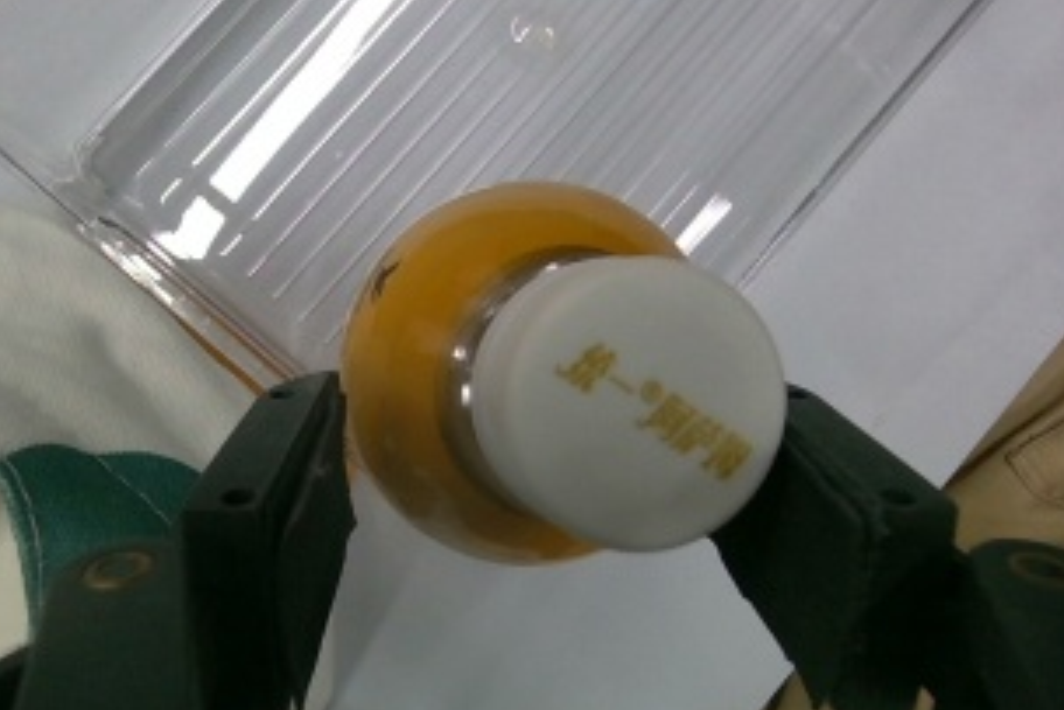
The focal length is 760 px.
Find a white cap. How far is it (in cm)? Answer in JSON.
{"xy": [628, 375], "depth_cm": 7.3}
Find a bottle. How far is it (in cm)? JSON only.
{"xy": [565, 375], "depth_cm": 7.2}
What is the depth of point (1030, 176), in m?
0.272
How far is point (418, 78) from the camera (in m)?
0.231
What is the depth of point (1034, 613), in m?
0.061
